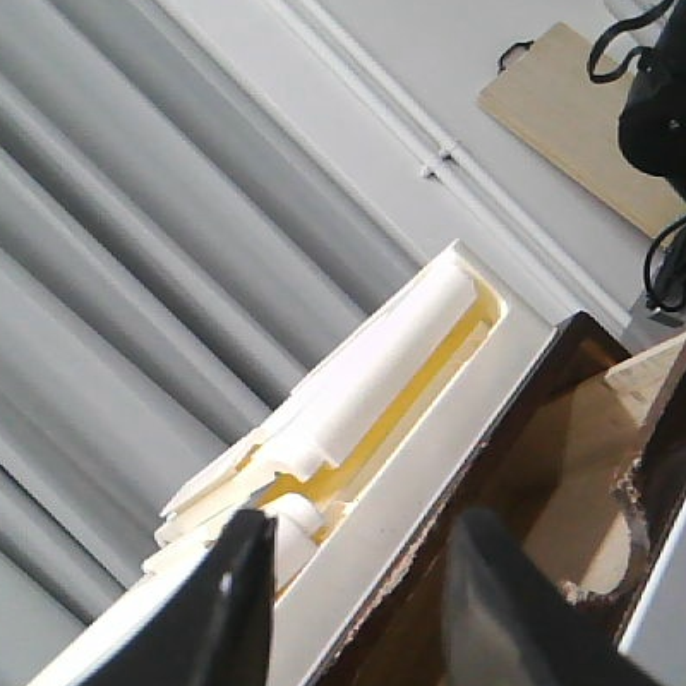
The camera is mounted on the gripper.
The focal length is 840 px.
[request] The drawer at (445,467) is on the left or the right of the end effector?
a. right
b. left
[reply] a
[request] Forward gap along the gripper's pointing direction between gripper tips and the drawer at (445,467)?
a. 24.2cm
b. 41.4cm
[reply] a
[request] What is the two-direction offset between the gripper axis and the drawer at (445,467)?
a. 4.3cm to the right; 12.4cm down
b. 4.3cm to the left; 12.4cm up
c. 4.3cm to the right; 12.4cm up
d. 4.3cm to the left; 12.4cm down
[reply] a
